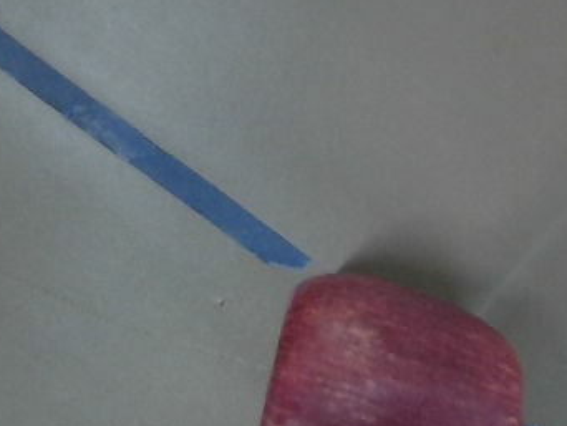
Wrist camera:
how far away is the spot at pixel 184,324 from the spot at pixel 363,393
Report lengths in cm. 8.5 cm
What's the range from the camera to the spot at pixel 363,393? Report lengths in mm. 179 mm
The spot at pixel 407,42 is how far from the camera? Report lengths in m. 0.220 m
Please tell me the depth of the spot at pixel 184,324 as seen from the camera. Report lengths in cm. 24.7 cm
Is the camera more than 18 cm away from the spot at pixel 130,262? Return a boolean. true
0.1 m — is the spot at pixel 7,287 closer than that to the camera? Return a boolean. false
